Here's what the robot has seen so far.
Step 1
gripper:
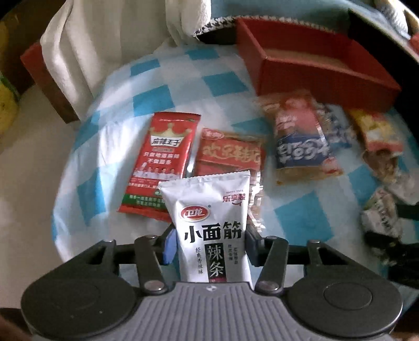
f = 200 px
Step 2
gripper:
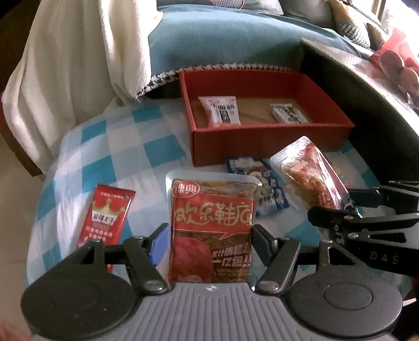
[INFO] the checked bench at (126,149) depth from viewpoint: 29 centimetres
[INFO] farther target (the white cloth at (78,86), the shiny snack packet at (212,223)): the white cloth
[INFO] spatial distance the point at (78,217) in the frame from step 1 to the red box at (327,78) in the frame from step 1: 36 centimetres
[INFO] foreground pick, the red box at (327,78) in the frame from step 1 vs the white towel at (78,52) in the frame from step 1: the red box
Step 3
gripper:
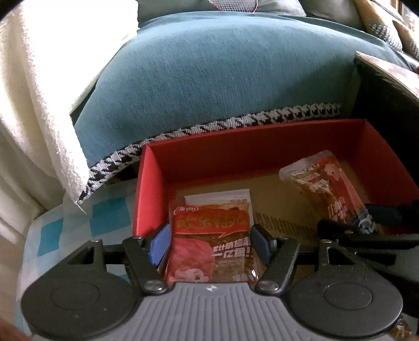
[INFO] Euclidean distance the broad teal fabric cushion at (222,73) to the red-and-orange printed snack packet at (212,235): 14 centimetres
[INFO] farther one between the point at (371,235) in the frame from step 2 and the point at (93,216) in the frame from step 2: the point at (93,216) in the frame from step 2
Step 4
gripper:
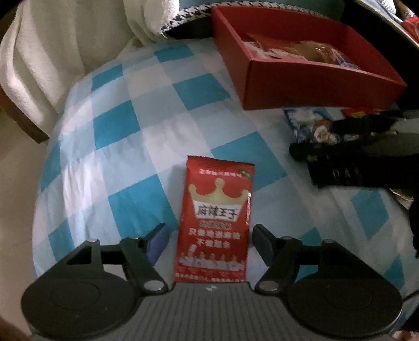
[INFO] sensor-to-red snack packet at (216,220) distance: 15 centimetres
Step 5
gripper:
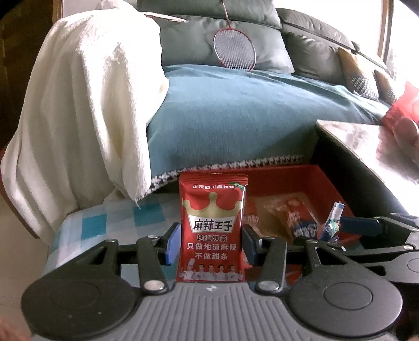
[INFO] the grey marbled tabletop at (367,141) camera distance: 34 centimetres
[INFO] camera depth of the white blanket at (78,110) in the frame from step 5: 21 centimetres
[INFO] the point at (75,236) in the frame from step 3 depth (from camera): 20 centimetres
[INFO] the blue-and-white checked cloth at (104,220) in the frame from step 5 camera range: 32 centimetres
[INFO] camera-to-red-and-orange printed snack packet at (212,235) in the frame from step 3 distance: 14 centimetres
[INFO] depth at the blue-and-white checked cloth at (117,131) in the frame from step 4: 19 centimetres
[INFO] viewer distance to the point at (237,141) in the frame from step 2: 25 centimetres
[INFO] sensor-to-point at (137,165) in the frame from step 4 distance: 18 centimetres
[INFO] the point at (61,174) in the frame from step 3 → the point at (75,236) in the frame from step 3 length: 10 centimetres
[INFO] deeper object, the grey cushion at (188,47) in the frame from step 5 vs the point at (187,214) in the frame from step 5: the grey cushion at (188,47) in the frame from step 5
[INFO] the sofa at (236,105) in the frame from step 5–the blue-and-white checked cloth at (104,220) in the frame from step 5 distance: 33 centimetres
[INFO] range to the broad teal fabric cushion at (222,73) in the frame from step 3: 16 centimetres
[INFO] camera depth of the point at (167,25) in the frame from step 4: 21 centimetres
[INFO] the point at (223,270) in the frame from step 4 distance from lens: 14 centimetres
